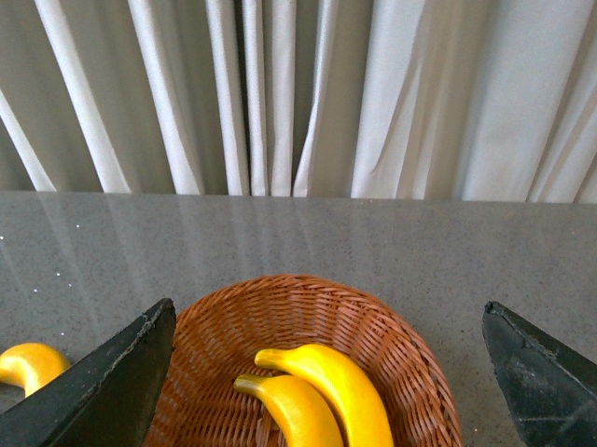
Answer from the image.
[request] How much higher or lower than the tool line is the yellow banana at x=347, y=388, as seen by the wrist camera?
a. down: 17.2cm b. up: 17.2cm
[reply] a
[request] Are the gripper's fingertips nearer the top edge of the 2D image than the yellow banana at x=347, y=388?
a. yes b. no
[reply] a
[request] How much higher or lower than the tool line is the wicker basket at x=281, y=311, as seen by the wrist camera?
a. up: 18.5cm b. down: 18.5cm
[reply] b
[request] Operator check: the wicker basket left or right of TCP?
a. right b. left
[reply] b
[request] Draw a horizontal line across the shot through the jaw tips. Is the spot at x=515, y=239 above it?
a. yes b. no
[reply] a
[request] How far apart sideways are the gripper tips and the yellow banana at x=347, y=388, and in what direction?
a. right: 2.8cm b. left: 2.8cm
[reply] a
